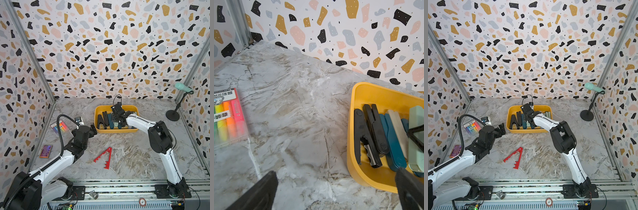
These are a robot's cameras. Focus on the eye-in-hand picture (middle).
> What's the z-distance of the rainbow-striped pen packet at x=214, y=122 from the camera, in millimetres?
about 260 millimetres
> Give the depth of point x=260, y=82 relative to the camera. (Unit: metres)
about 0.361 metres
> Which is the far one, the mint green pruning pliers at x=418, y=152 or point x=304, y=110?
point x=304, y=110
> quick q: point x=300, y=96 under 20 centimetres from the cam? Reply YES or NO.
NO
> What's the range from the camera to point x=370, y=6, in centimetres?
about 33.8 centimetres
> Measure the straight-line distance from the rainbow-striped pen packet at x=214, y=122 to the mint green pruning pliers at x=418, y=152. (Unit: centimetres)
about 41.8 centimetres
